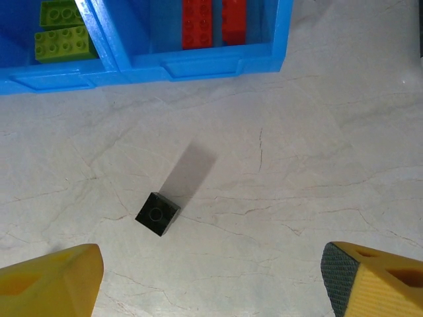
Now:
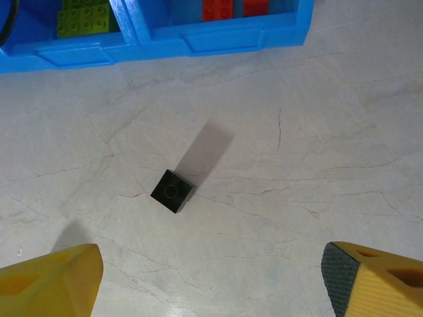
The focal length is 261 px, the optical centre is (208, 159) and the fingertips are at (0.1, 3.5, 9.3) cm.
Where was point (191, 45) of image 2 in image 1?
[171, 71]
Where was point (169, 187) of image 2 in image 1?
[153, 210]
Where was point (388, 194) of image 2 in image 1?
[364, 210]
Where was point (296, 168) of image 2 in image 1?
[278, 187]
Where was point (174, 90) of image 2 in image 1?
[156, 112]
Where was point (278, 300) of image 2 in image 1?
out of view
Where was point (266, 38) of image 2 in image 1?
[244, 66]
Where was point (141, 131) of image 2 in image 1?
[125, 153]
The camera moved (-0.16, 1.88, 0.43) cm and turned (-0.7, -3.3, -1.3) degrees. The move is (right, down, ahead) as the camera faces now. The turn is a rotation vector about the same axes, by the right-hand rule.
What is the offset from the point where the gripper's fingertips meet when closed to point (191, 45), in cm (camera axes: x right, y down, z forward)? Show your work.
In image 1: (171, 71)
Lens distortion: small
Without the rotation = (171, 71) rotated by (0.7, 3.3, 1.3) degrees = (188, 67)
Parallax in y = 67 - 45 = 22 px
Pixels from centre = 67 - 159 = -92 px
Depth = (focal length * move down - pixels from centre * move ahead) / parallax = (261 * 1.88 - (-92) * 0.43) / 22 = (490.68 - (-39.56)) / 22 = 530.24 / 22 = 24.1 cm
Right of the camera = (x - centre x) * depth / focal length = (191 - 208) * 24.1 / 261 = -1.6 cm
Down from the camera = (y - centre y) * depth / focal length = (45 - 159) * 24.1 / 261 = -10.5 cm
Offset = (right, down, depth) - fingertips = (-1.6, -10.5, 24.1) - (0.1, 3.5, 9.3) = (-1.7, -14.0, 14.8) cm
If I closed now, would that point be between the fingertips? no
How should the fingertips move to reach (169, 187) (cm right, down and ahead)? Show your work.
In image 1: (153, 210)
Lens distortion: small
Without the rotation = (153, 210) rotated by (0.7, 3.3, 1.3) degrees = (168, 205)
Parallax in y = 205 - 187 = 18 px
Pixels from centre = 205 - 159 = 46 px
Depth = (focal length * move down - pixels from centre * move ahead) / parallax = (261 * 1.88 - 46 * 0.43) / 18 = (490.68 - 19.78) / 18 = 470.9 / 18 = 26.2 cm
Right of the camera = (x - centre x) * depth / focal length = (169 - 208) * 26.2 / 261 = -3.9 cm
Down from the camera = (y - centre y) * depth / focal length = (187 - 159) * 26.2 / 261 = 2.8 cm
Offset = (right, down, depth) - fingertips = (-3.9, 2.8, 26.2) - (0.1, 3.5, 9.3) = (-4.0, -0.7, 16.9) cm
If I closed now, would that point be between the fingertips? no
